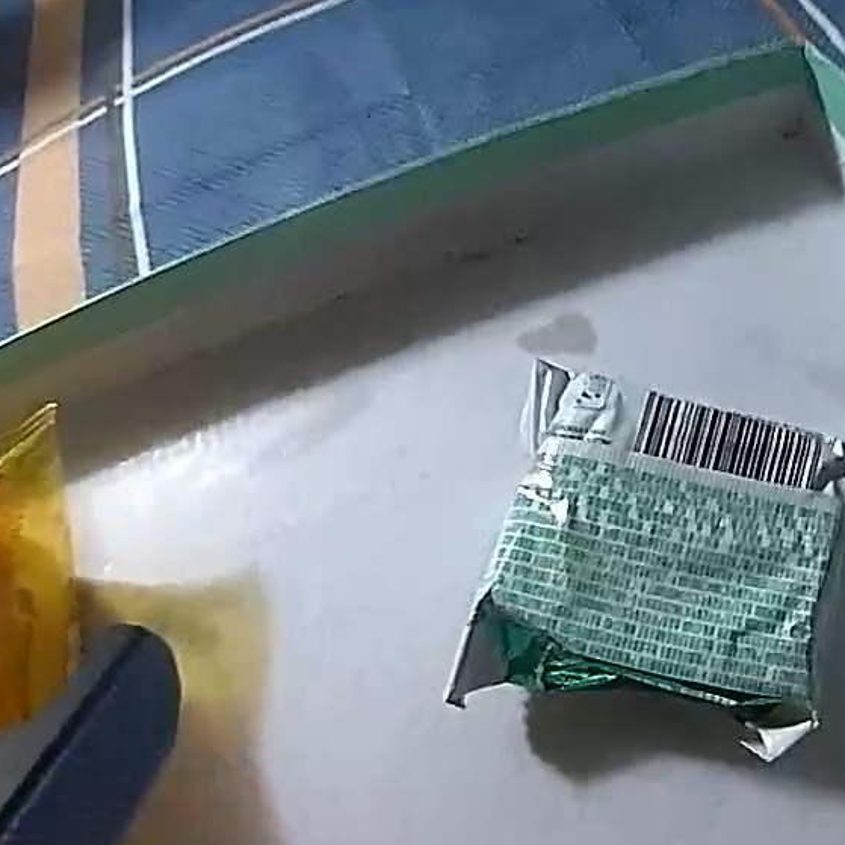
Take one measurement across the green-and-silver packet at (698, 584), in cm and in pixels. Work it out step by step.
True size ≈ 5.8 cm
Edge pixels: (501, 531), (820, 618)
Size in pixels = √((820 - 501)² + (618 - 531)²) = 331 px
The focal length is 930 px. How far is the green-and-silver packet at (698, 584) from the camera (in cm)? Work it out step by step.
Distance = focal length · true size / size in pixels = 930 · 5.8 / 331 = 16.3 cm
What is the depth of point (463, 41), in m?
0.261
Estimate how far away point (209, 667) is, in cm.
18.9
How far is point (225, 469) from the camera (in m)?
0.210
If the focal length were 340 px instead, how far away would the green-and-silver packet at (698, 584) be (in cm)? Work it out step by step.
Distance = focal length · true size / size in pixels = 340 · 5.8 / 331 = 6.0 cm
